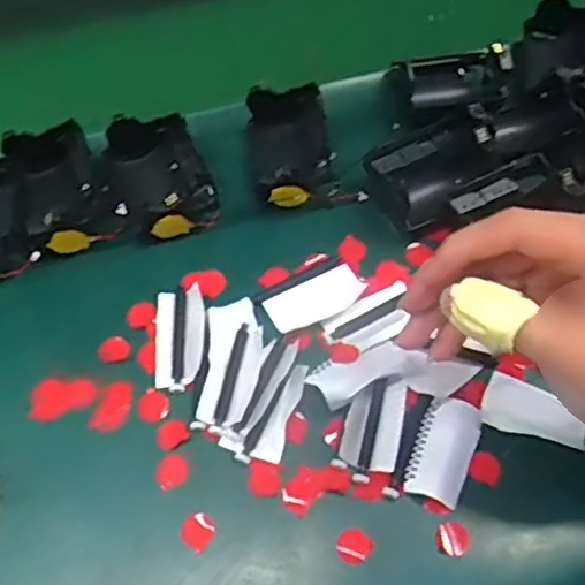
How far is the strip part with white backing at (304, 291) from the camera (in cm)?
41.5
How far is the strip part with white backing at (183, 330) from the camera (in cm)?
38.8
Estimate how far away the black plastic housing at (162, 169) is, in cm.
42.6
